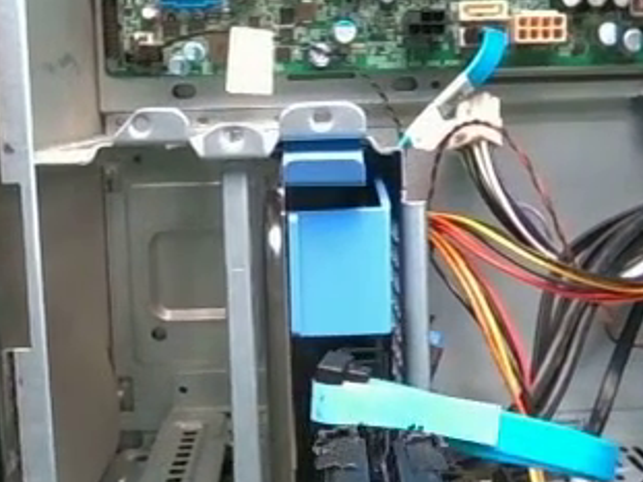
Operator: How far away from the viewer does the disk at <338, 259> sit?
A. 9.3 cm
B. 16.9 cm
Robot: B.
Operator: How far away from the viewer does point <21, 317> sit?
A. 15.9 cm
B. 4.3 cm
C. 8.3 cm
Robot: A.
Operator: How far away from the viewer does point <633, 332> sit?
A. 15.2 cm
B. 32.8 cm
C. 10.3 cm
D. 22.3 cm
Robot: B.
Operator: How far away from the viewer does point <371, 466> sit?
A. 15.9 cm
B. 2.5 cm
C. 8.6 cm
D. 4.6 cm
Robot: A.
Operator: How far away from the viewer does point <267, 400> sit?
A. 18.3 cm
B. 34.5 cm
Robot: A.
Operator: How far away from the viewer does point <201, 336> sit?
A. 33.0 cm
B. 97.0 cm
C. 166.2 cm
D. 56.6 cm
Robot: A.
